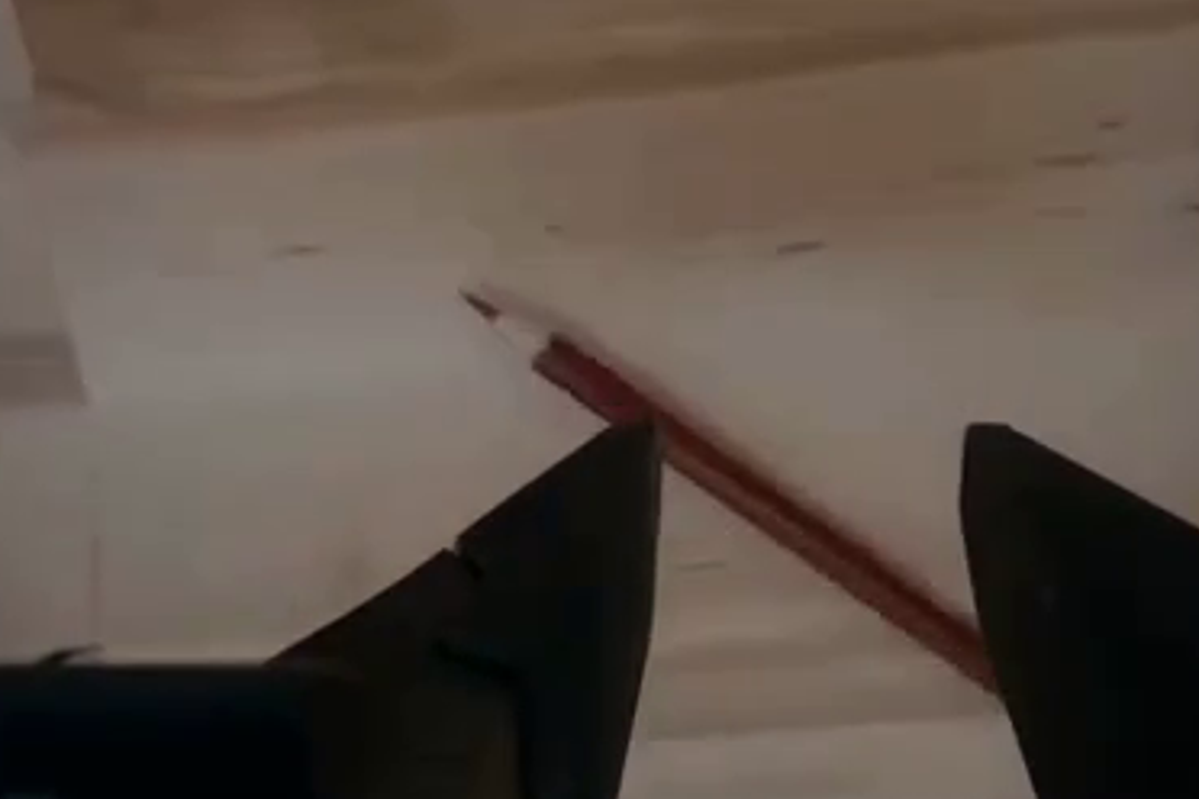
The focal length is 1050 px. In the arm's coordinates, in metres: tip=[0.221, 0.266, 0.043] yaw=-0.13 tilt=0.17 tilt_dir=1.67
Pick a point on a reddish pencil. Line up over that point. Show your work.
Reddish pencil: at (742, 488)
Where the gripper would land: (812, 356)
Offset right in the picture ~ -0.011 m
Offset up in the picture ~ -0.024 m
Picture right, in the arm's axes = (cos(yaw), sin(yaw)) = (cos(-0.13), sin(-0.13)) = (0.992, -0.130)
Picture up, in the arm's axes = (-sin(yaw), cos(yaw)) = (0.130, 0.992)
Move = offset right * picture right + offset up * picture up = -0.011 * (0.992, -0.130) + (-0.024) * (0.130, 0.992) = (-0.014, -0.022) m
New position = tip + move = (0.221, 0.266) + (-0.014, -0.022) = (0.207, 0.244) m
Distance to move = sqrt((-0.014)**2 + (-0.022)**2) = 0.026 m
Lined up before moving (within 0.02 m)? 0.026 >= 0.02, so no
